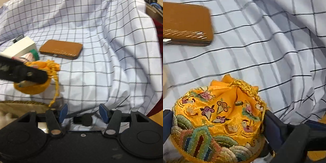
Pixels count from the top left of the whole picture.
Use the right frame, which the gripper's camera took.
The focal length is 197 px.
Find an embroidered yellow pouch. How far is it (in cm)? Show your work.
Pixel: (217, 120)
Edges: (172, 118), (263, 124)
Span in pixels = √((263 − 172)² + (124 − 118)²) = 91 px
True span ≈ 6.2 cm
Depth = focal length × true span ÷ span in pixels = 197 × 6.2 ÷ 91 = 13.4 cm
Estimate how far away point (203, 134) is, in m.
0.123
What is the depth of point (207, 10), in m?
0.327
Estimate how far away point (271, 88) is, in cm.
31.0
